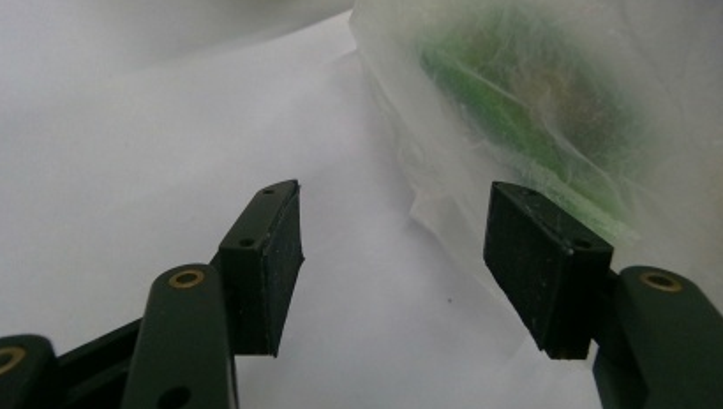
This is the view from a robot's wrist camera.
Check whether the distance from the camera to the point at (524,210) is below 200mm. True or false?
true

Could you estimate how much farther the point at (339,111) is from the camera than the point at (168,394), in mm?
143

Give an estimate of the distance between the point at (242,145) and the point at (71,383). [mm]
120

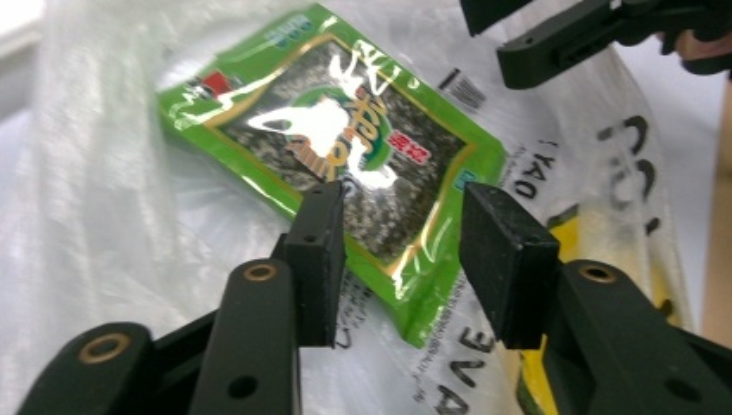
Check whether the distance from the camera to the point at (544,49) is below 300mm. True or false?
true

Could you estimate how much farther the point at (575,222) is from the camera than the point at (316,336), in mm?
112

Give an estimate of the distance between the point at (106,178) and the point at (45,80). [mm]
55

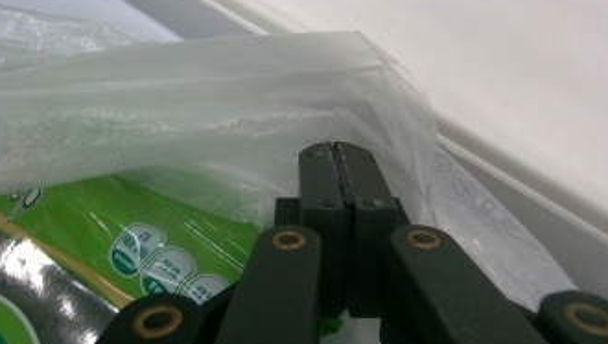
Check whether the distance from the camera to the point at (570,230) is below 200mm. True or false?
true

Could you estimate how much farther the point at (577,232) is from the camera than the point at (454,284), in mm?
43

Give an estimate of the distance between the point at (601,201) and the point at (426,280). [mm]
75

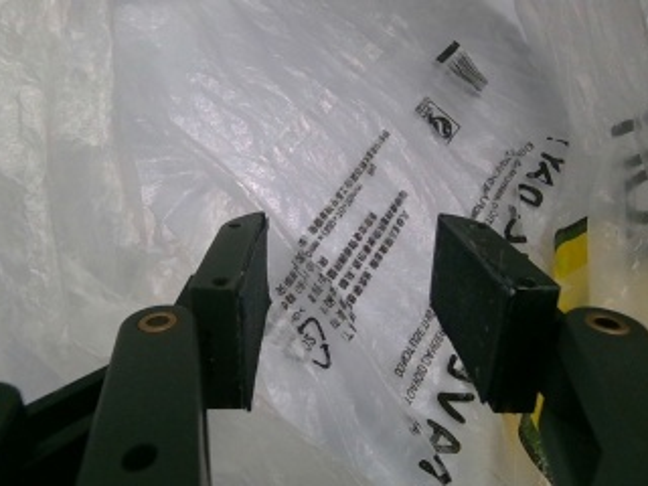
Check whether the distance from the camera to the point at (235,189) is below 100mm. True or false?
false

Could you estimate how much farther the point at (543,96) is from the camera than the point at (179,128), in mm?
87

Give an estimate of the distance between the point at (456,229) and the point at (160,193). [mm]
92

